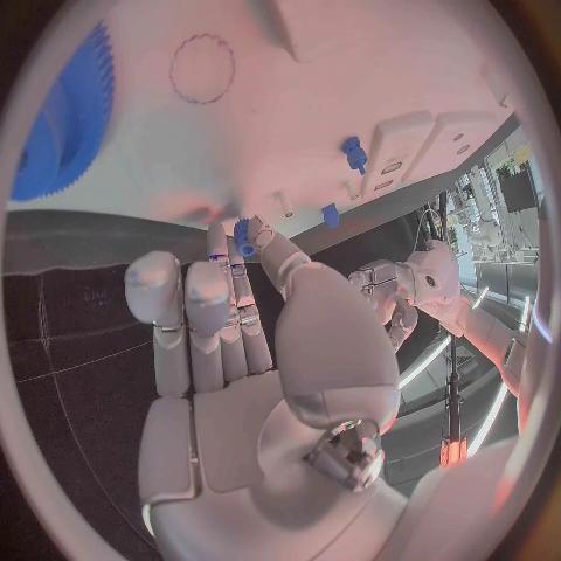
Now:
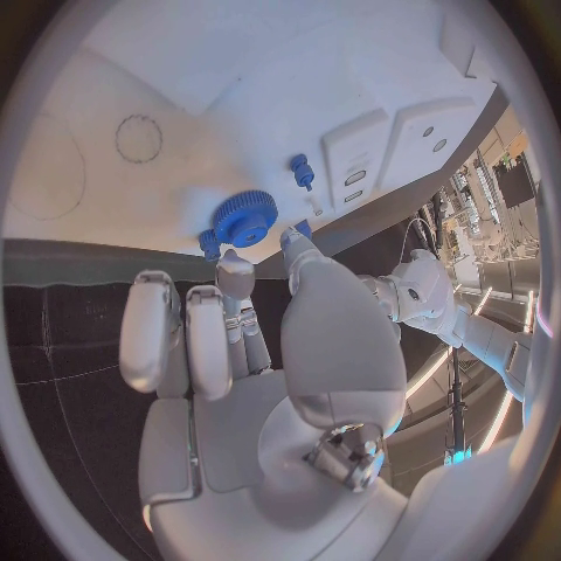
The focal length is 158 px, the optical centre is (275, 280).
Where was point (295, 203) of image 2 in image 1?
[330, 186]
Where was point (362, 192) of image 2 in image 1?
[392, 182]
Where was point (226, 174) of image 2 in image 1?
[283, 142]
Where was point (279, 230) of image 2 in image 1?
[307, 212]
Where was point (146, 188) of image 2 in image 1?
[191, 141]
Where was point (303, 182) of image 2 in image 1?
[356, 165]
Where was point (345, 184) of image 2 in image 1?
[382, 172]
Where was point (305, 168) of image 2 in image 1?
[360, 152]
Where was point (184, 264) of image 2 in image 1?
[203, 243]
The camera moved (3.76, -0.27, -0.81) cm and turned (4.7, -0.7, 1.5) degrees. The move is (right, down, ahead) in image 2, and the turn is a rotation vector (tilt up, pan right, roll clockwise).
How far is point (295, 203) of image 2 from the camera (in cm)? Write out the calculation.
Same point in image 1: (330, 186)
Lens distortion: too large to triangulate
Depth by eye: about 16.4 cm
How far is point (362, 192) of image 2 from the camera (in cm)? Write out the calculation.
Same point in image 1: (392, 182)
Lens distortion: too large to triangulate
Depth by eye: about 16.6 cm
